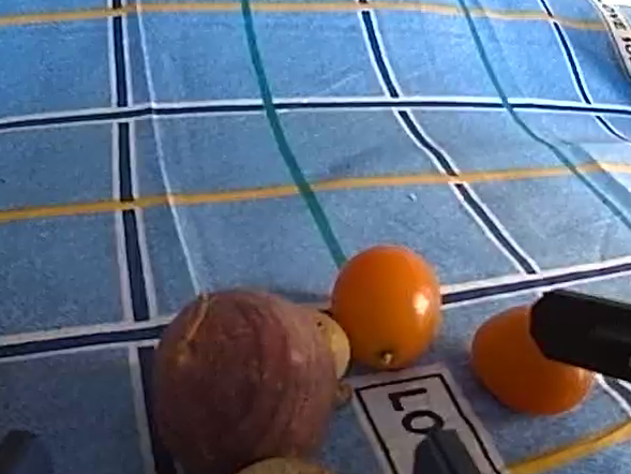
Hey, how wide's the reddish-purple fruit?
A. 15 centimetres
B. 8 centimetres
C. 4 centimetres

C

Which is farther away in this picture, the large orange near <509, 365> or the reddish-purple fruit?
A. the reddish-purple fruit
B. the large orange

B

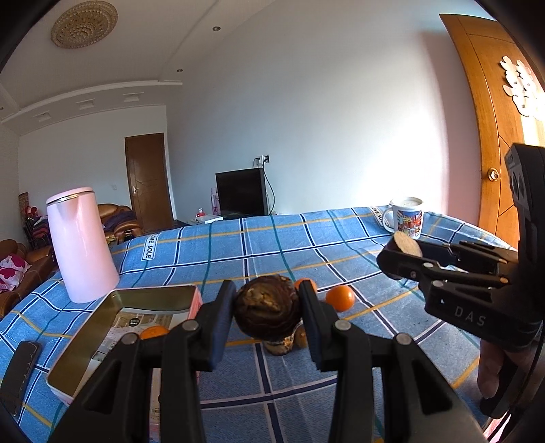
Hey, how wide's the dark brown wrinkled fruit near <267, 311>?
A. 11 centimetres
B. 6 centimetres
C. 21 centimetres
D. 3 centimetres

D

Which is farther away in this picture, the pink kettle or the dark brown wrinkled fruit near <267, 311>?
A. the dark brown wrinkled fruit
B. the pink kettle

B

